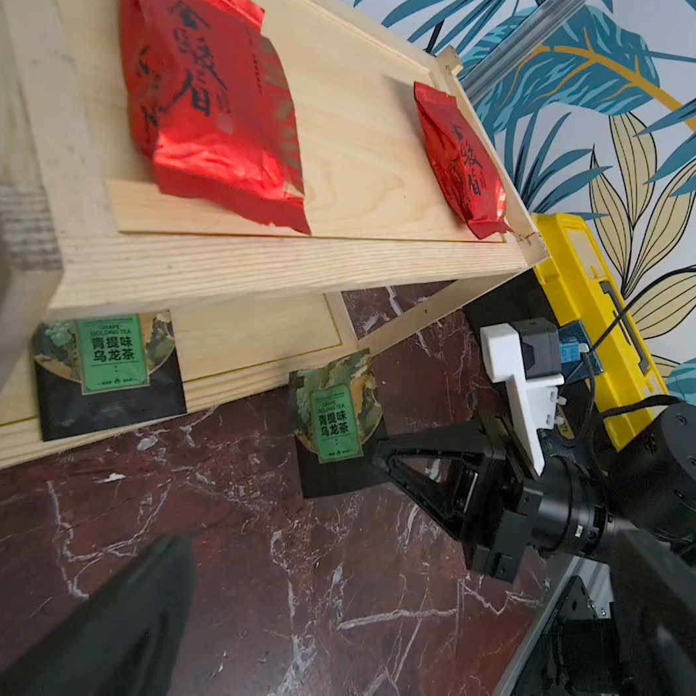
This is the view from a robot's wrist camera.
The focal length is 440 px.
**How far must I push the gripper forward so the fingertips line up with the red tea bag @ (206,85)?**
Around 95 mm to go.

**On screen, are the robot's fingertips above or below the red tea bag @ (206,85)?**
In the photo, the robot's fingertips are below the red tea bag @ (206,85).

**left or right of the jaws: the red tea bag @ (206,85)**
Left, that's it.

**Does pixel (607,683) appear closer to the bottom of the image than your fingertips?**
Yes.

